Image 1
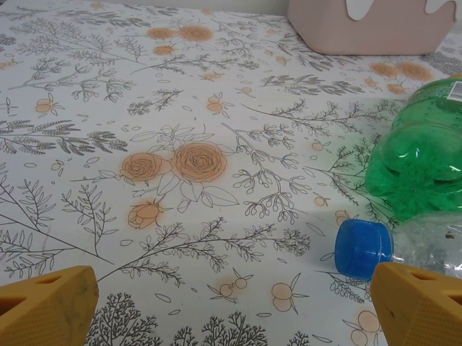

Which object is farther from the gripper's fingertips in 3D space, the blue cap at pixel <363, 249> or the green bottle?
the green bottle
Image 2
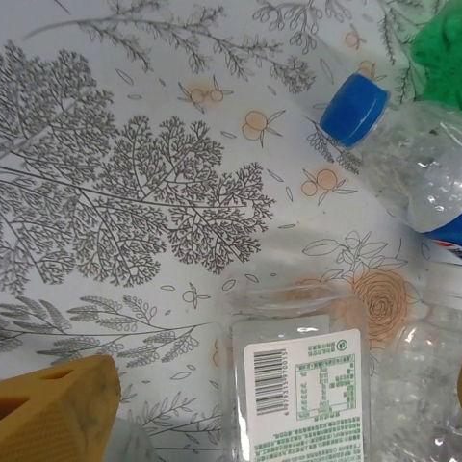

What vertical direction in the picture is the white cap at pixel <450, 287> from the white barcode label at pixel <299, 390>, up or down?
up
